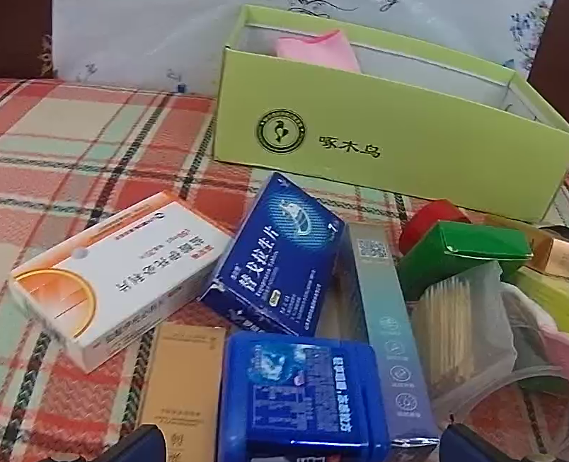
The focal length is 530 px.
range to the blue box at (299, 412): 165 mm.
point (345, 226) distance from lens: 298 mm.
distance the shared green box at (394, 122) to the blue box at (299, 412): 256 mm.
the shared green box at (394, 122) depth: 367 mm.
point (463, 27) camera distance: 475 mm.
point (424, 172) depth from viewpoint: 391 mm.
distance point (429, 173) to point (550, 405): 198 mm.
